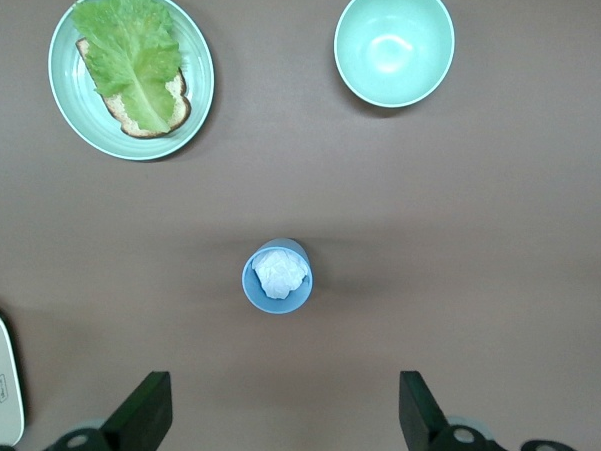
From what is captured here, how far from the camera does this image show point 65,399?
58.7 centimetres

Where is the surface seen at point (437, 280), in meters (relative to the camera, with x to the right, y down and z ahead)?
(0.192, 0.077, 0.535)

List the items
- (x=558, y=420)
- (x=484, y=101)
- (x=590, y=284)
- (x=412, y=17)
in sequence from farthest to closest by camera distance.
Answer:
(x=558, y=420) → (x=590, y=284) → (x=484, y=101) → (x=412, y=17)

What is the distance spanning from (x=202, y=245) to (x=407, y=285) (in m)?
0.290

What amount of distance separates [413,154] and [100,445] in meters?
0.476

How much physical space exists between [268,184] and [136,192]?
17.8cm

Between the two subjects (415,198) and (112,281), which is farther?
(112,281)

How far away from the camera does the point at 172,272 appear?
0.545 meters

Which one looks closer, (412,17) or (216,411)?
(412,17)

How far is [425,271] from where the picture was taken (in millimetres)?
533

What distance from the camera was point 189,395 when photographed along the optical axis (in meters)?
0.579

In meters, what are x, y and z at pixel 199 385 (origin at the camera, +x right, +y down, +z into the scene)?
(-0.151, 0.239, 0.575)

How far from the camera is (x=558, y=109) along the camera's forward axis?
1.605 ft

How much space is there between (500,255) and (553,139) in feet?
0.545

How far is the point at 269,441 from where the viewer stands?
0.590 m

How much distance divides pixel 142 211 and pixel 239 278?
160 millimetres

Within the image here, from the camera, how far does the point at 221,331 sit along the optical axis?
1.832 ft

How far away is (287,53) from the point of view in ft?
1.603

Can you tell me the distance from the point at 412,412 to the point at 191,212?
44.9 cm

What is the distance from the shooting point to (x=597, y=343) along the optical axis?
0.545 m

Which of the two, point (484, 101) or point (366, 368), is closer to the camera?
point (484, 101)

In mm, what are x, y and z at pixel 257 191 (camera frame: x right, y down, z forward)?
(-57, -45, 521)

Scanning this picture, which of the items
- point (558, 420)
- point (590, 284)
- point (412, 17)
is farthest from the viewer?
point (558, 420)
